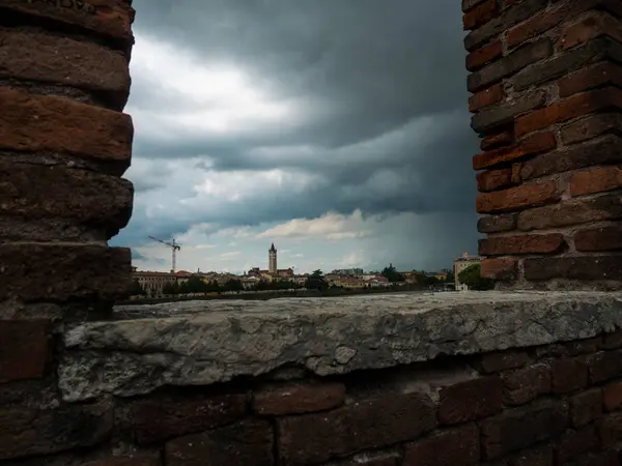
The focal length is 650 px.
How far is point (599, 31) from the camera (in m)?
1.470
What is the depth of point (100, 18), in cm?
135.6
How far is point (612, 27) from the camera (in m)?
1.479
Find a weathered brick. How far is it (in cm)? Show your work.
Position in the image: (182, 414)
Edge pixels: (131, 423), (245, 405)
Size in the image = √((245 − 131)² + (423 − 405)²) = 115 px
Physical size ≈ 24.0 cm
Depth = focal length × physical size / size in the image = 650 × 24.0 / 115 = 135.7 cm
